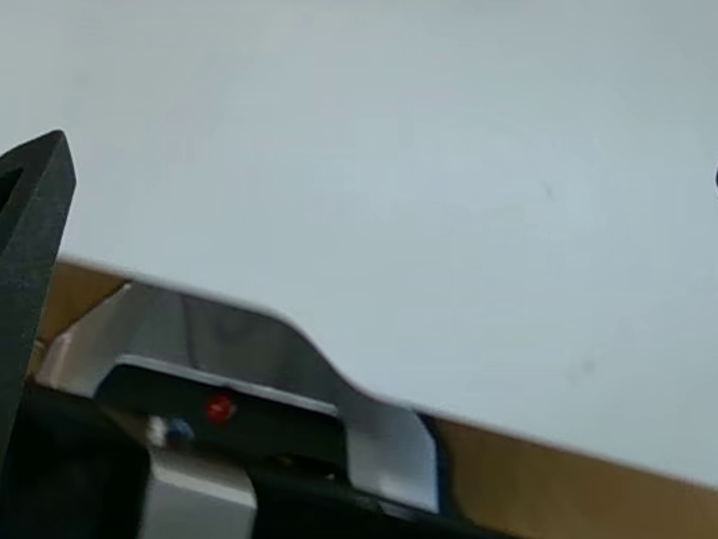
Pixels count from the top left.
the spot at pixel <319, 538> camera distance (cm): 38.9
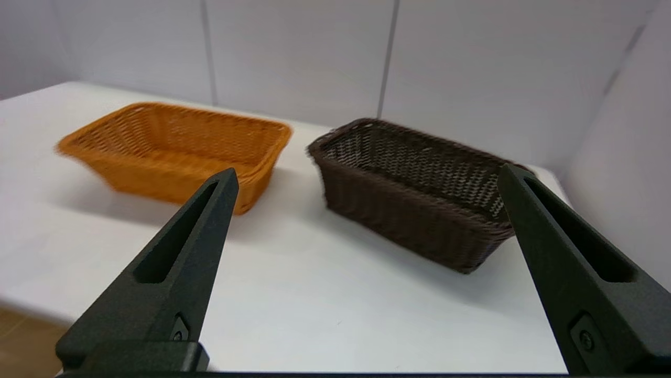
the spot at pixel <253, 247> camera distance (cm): 42.0
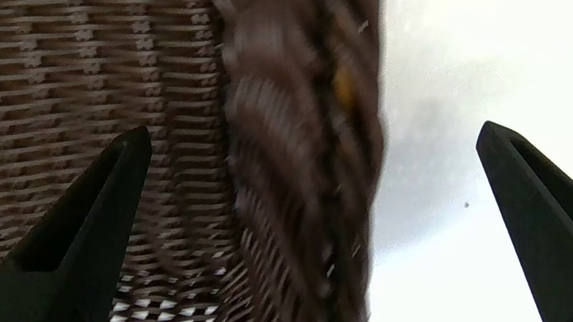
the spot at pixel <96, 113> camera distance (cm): 16.7
